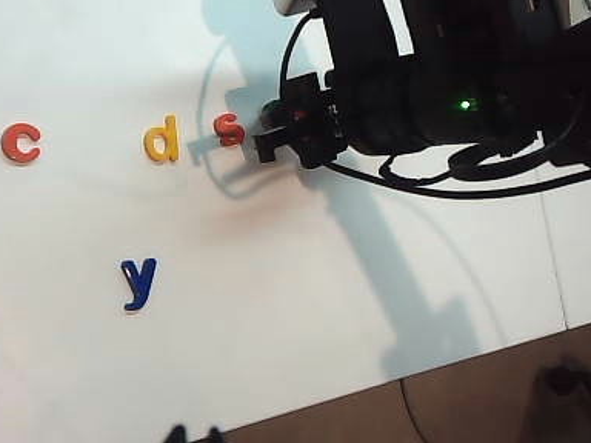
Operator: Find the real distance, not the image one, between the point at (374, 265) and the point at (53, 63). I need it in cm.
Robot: 29.2 cm
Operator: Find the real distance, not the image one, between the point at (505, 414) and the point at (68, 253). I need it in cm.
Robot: 158.9 cm
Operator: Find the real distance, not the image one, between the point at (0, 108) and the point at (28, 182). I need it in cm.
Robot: 4.8 cm
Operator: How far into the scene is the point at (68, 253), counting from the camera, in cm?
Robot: 43.1 cm
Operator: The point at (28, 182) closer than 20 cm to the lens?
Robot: no
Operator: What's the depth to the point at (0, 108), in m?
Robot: 0.416 m
